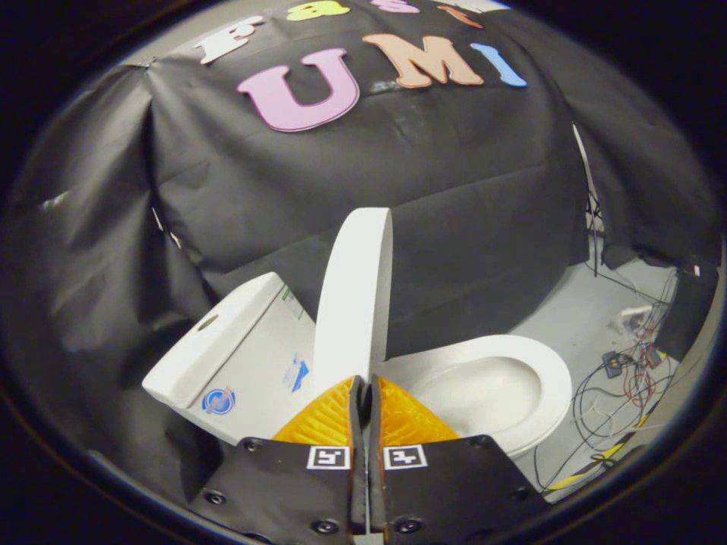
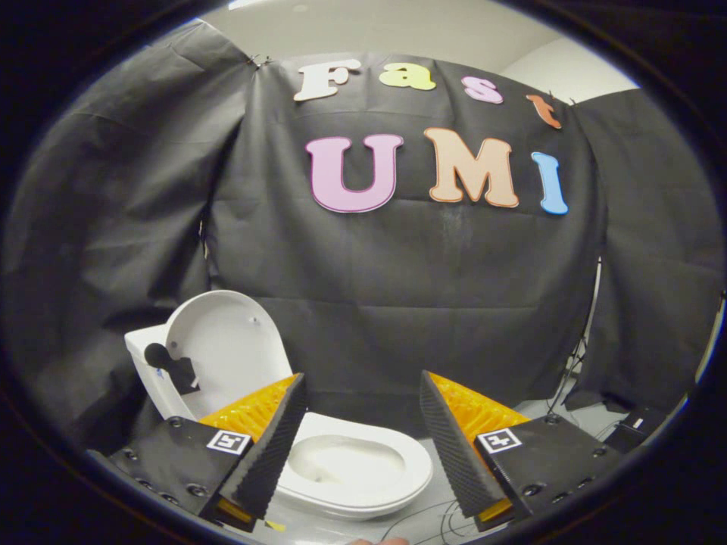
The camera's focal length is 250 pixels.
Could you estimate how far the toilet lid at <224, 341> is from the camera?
Around 17.3 in.
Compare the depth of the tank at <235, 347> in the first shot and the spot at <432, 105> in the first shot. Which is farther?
The spot at <432, 105> in the first shot, I'd say.
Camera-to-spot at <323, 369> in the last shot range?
Roughly 30.8 in.
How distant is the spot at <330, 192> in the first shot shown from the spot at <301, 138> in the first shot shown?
About 7.6 in.
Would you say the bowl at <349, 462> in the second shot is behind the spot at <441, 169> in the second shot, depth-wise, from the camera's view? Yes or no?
no
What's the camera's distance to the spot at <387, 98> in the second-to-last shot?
I'd say 19.8 in.
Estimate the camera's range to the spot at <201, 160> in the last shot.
24.3 in, roughly.
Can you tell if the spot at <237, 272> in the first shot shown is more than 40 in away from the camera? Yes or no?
no
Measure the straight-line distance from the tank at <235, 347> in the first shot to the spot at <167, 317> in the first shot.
Best guess: 12.7 in.
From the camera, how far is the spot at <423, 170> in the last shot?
27.7 in.
